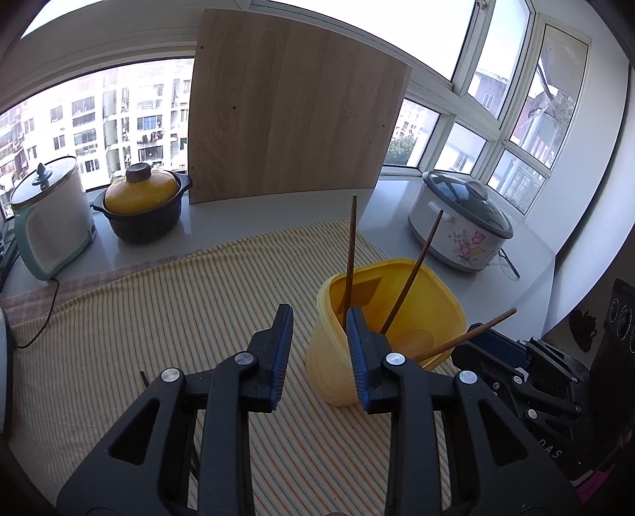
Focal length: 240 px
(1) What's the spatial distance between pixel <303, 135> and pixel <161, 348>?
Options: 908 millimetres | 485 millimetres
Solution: 485 millimetres
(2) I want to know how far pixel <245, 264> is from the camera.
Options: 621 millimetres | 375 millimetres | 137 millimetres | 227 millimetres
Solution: 375 millimetres
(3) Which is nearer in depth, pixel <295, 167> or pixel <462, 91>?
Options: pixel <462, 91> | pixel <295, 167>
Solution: pixel <295, 167>
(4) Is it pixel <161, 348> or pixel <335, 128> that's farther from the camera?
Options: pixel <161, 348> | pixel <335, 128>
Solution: pixel <335, 128>
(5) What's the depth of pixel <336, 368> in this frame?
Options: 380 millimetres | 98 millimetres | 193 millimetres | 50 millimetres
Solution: 193 millimetres
